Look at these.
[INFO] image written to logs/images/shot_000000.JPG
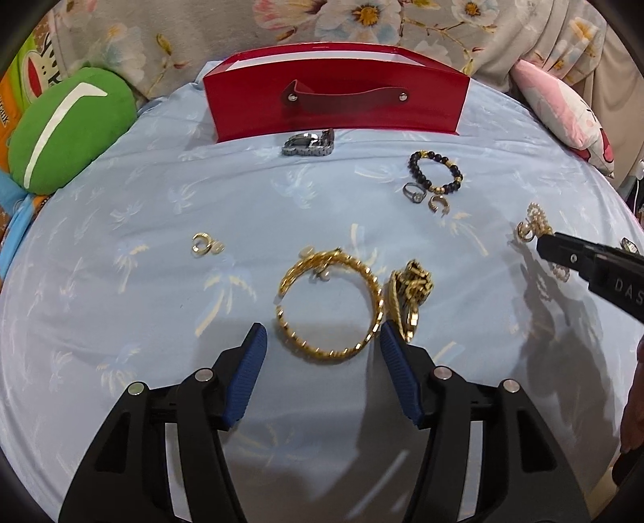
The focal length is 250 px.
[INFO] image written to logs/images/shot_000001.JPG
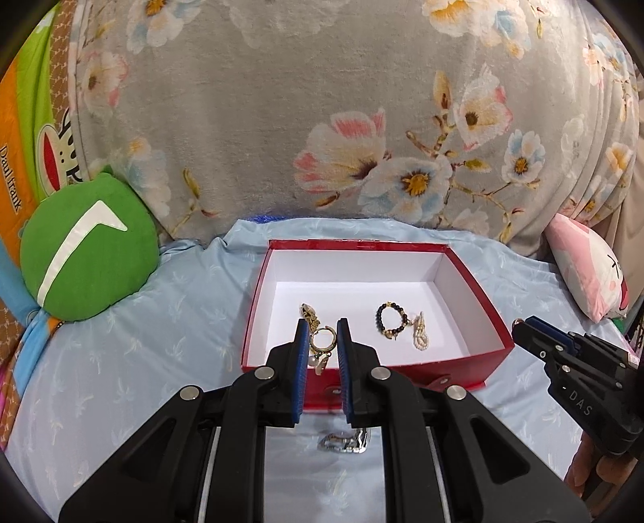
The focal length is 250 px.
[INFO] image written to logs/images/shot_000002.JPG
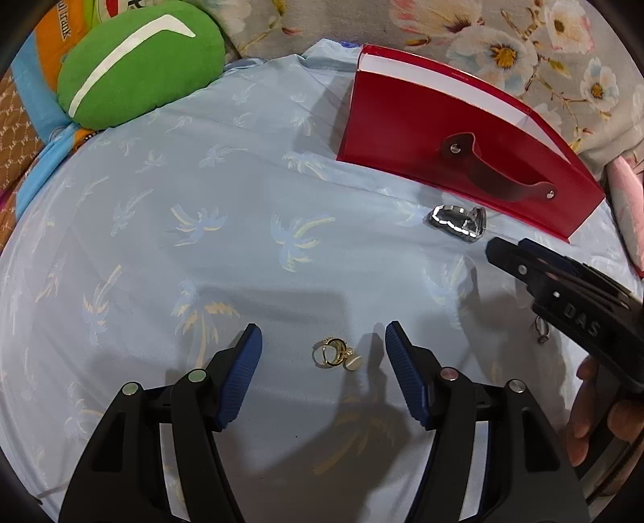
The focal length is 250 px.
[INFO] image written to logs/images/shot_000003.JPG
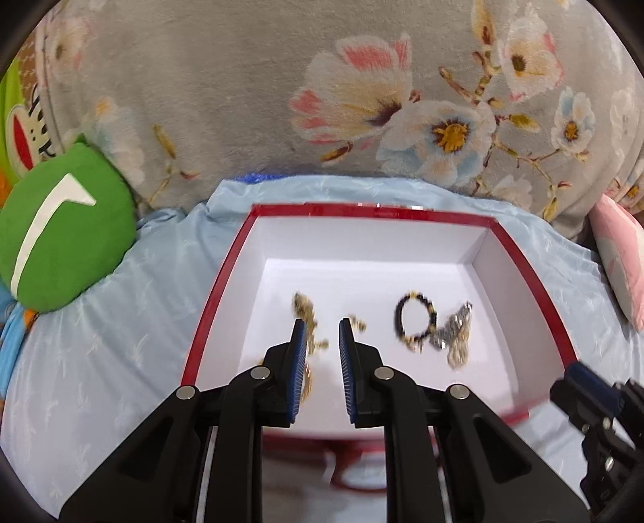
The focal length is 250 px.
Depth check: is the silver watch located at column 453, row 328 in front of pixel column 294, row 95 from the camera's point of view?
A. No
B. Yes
B.
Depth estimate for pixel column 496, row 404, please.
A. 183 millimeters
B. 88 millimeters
A.
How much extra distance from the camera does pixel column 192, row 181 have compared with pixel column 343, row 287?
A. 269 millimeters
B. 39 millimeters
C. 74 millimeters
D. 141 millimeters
C.
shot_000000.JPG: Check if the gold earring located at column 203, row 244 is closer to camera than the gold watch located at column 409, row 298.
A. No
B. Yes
A.
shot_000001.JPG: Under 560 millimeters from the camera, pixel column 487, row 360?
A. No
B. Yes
B.
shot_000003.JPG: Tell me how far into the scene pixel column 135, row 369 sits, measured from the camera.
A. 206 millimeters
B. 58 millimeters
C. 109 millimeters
A.
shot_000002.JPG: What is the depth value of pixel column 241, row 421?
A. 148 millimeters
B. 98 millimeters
B.
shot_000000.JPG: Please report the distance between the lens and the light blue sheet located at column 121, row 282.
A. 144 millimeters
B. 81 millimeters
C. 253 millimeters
A.
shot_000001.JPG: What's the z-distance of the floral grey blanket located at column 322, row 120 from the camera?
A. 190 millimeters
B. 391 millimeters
B.
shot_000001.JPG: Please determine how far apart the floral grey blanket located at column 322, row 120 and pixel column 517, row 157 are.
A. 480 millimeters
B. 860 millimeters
A.
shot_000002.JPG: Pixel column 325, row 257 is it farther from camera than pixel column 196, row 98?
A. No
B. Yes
A.
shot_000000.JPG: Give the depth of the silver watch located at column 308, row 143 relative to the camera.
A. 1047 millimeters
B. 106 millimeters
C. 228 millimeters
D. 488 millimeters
C.
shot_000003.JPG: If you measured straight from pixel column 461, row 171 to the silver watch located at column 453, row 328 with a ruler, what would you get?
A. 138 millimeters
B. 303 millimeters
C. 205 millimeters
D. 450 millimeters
B.
